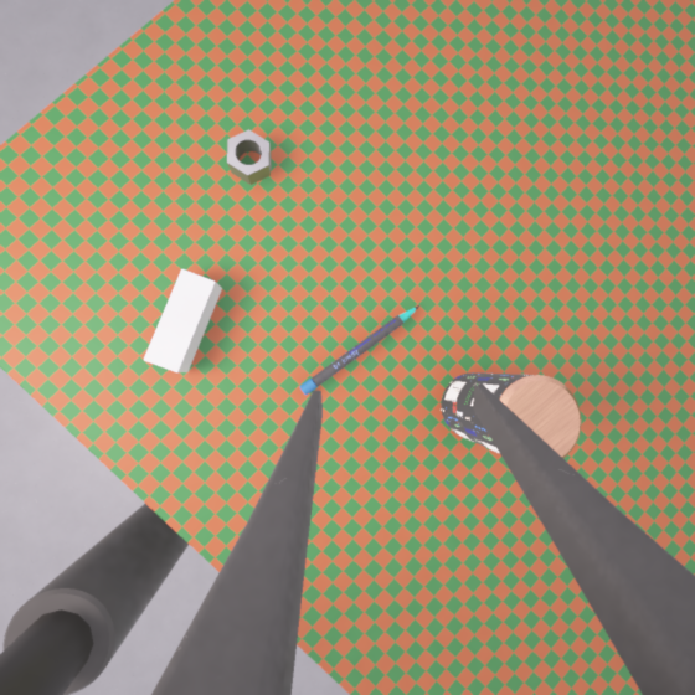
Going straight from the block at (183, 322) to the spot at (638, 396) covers 470 millimeters.
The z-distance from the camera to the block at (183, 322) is 344 millimeters.
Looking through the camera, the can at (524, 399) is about 275 millimeters away.
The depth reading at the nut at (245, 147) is 378 millimeters.
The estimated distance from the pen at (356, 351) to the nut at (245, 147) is 228 millimeters.
